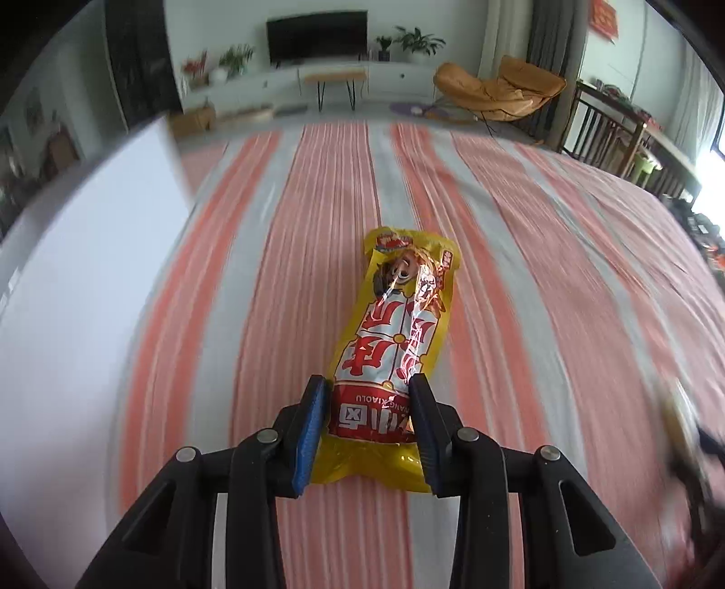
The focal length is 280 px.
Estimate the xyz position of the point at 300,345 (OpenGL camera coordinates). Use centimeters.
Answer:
(-3.5, -1.7, -14.9)

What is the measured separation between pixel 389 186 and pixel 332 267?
0.108 meters

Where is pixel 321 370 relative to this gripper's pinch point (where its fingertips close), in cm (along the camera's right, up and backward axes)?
(-2.3, 0.5, -1.0)

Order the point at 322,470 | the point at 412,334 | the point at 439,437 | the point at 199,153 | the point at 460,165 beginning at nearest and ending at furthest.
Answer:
the point at 439,437
the point at 322,470
the point at 412,334
the point at 460,165
the point at 199,153

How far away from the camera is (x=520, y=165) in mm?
287

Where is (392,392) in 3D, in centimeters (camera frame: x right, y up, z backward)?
(1.0, -2.9, -10.0)

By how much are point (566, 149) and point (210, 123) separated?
3.052m

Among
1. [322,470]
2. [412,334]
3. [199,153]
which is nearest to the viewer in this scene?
[322,470]

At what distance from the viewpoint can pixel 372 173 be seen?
246 millimetres

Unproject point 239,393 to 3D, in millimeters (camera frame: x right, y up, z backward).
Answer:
(-66, -42, -132)

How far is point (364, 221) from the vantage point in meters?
0.204

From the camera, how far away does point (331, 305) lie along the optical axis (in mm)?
163

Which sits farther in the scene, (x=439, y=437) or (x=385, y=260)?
(x=385, y=260)

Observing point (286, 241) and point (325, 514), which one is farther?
point (286, 241)

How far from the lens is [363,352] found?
4.39 inches

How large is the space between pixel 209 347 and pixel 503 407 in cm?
16.8

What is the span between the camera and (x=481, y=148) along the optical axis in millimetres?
302

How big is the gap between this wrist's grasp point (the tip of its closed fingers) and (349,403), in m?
0.032

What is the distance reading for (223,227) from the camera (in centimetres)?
20.4

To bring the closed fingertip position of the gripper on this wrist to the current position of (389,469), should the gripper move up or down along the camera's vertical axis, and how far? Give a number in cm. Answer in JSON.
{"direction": "down", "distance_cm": 2.4}

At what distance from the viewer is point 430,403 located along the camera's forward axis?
0.090 m

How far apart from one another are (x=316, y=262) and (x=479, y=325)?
11.1 centimetres

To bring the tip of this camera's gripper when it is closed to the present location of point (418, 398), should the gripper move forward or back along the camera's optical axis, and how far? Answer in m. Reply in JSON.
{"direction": "back", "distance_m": 0.037}

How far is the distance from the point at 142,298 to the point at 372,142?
0.286 m

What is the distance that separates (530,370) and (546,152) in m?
0.416

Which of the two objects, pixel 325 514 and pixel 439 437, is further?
pixel 325 514

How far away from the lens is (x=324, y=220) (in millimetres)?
205
